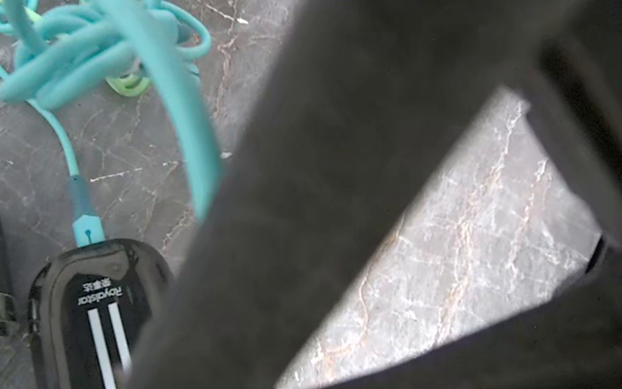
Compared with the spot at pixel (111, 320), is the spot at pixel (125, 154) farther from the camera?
yep
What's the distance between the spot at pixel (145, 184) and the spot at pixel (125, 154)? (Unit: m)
0.017
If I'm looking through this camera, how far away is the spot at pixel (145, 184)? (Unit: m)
0.224
